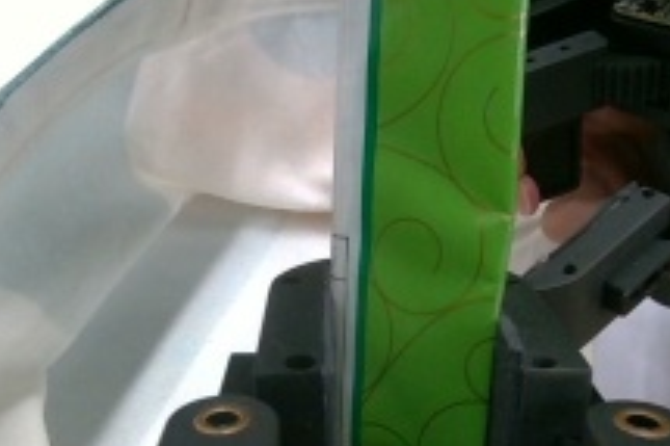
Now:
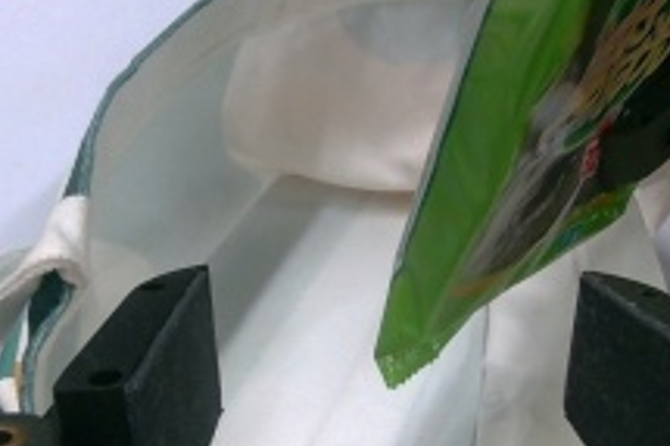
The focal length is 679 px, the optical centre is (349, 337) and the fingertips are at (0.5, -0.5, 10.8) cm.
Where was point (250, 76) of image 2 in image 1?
[155, 93]
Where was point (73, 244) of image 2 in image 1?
out of view
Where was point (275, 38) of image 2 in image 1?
[180, 54]
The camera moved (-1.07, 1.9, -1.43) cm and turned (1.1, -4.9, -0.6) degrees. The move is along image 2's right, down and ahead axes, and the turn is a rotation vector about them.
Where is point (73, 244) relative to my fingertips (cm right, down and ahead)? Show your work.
Same point in image 1: out of view, so can't triangulate
Estimated depth ≈ 14.4 cm
Right of the camera = (x - centre x) × depth / focal length = (73 - 349) × 14.4 / 679 = -5.9 cm
Down from the camera = (y - centre y) × depth / focal length = (244 - 337) × 14.4 / 679 = -2.0 cm
From the fingertips = (right, down, depth) - fingertips = (-5.9, -2.0, 14.4) - (0.5, -0.5, 10.8) = (-6.4, -1.5, 3.6) cm
Between the fingers? no
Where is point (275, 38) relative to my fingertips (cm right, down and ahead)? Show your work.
Same point in image 1: (180, 54)
Lens distortion: small
Without the rotation = (180, 54) rotated by (-1.1, 4.9, 0.6) degrees = (244, 72)
Parallax in y = 72 - 38 = 34 px
Pixels from centre = 72 - 337 = -265 px
Depth = (focal length × move down - pixels from centre × move ahead) / parallax = (679 × 1.9 - (-265) × (-1.43)) / 34 = (1290.1 - 378.95) / 34 = 911.15 / 34 = 26.8 cm
Right of the camera = (x - centre x) × depth / focal length = (275 - 349) × 26.8 / 679 = -2.9 cm
Down from the camera = (y - centre y) × depth / focal length = (38 - 337) × 26.8 / 679 = -11.8 cm
From the fingertips = (right, down, depth) - fingertips = (-2.9, -11.8, 26.8) - (0.5, -0.5, 10.8) = (-3.4, -11.3, 16.0) cm
Between the fingers? no
